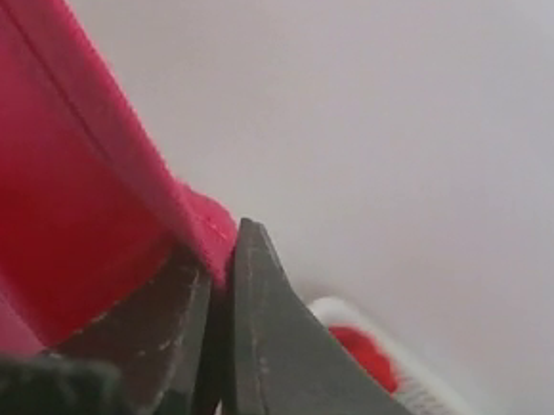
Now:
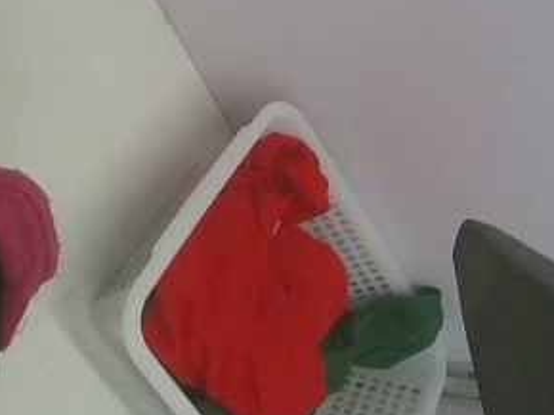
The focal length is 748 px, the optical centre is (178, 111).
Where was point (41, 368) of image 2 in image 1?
out of view
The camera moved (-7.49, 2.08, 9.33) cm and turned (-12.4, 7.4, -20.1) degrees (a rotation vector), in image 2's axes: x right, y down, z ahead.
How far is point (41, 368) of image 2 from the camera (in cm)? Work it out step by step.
Match in image 1: out of view, so can't triangulate
Estimated depth: about 53.1 cm
